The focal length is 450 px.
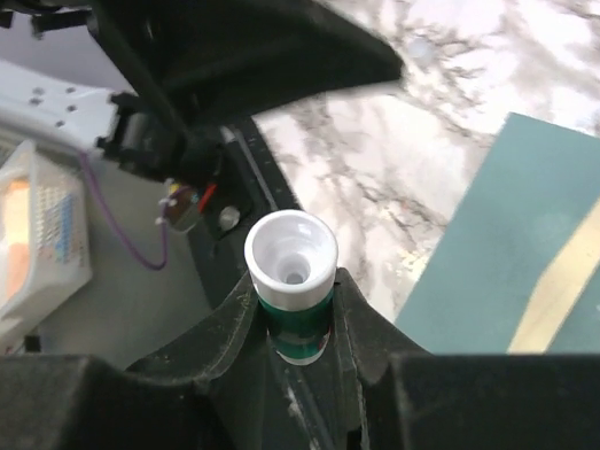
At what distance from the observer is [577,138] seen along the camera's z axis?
0.322 meters

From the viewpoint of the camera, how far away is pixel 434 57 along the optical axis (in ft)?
1.359

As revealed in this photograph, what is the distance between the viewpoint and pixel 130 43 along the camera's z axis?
0.133m

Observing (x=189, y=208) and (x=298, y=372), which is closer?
(x=298, y=372)

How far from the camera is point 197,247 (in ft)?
1.856

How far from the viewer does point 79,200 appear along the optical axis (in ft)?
2.487

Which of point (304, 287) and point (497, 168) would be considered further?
point (497, 168)

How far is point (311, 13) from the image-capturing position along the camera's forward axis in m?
0.128

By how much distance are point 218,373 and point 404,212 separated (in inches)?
13.55

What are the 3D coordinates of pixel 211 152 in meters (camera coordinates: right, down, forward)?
(-0.107, -0.089, 0.551)

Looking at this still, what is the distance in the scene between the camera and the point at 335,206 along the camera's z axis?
0.450 m

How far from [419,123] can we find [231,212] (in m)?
0.241

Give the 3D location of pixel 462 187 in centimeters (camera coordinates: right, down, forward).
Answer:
(13.6, -3.1, 37.0)

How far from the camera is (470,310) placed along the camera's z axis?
34.5 cm

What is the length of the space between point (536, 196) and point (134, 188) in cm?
56.0

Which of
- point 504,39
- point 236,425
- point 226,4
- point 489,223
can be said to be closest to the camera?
point 236,425

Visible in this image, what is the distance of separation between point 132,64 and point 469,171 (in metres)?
0.301

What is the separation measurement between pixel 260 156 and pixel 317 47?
0.403 meters

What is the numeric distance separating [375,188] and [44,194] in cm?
52.7

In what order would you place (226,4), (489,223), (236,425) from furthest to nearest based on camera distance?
(489,223)
(226,4)
(236,425)

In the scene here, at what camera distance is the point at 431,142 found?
39.7 centimetres

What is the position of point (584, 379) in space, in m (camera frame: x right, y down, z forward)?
(0.021, 0.011, 0.032)

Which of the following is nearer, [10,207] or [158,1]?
[158,1]
